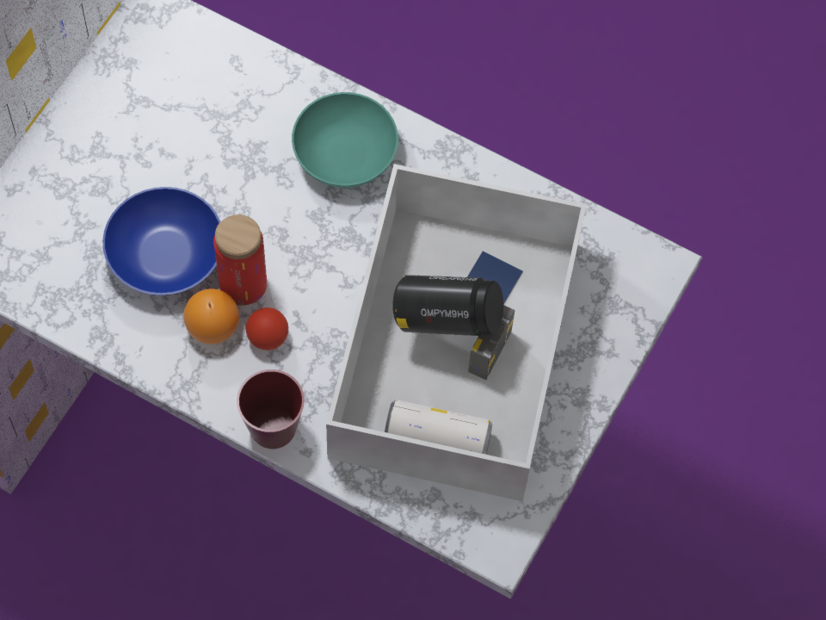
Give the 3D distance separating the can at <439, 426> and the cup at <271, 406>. about 0.23 m
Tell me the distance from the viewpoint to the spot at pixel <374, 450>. about 2.75 m
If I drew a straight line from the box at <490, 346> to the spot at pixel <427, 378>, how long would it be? about 0.11 m
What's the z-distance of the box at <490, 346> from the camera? about 2.81 m
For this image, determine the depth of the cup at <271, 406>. about 2.84 m
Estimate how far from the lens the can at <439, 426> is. about 2.78 m
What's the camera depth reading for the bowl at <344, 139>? about 3.01 m
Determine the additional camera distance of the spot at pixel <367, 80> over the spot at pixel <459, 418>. about 1.26 m
